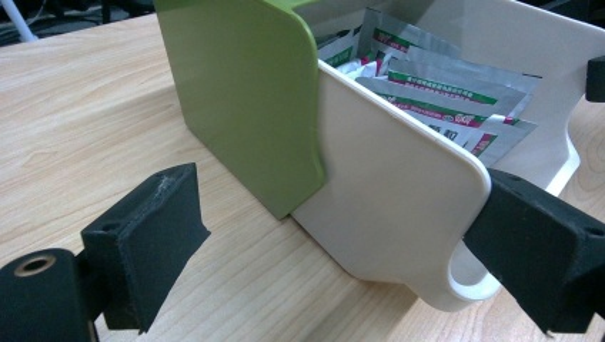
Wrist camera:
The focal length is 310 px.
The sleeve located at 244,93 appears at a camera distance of 15.0 cm.
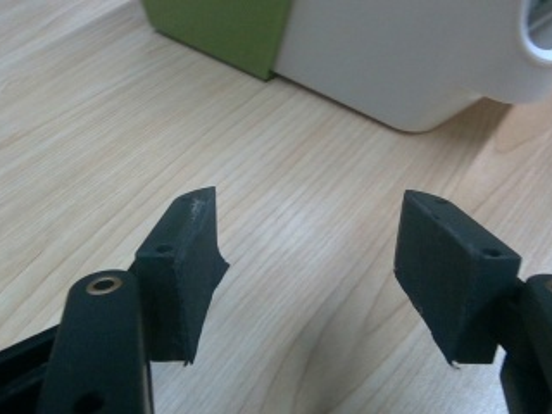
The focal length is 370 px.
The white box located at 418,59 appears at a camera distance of 15.3 cm.
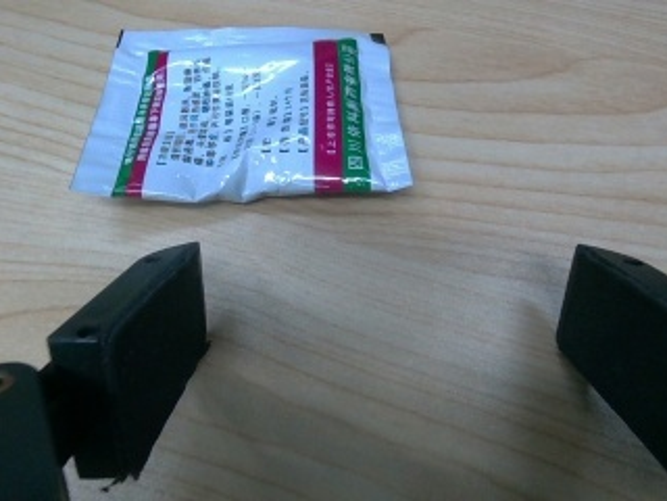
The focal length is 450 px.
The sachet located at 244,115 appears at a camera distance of 12.3 cm.
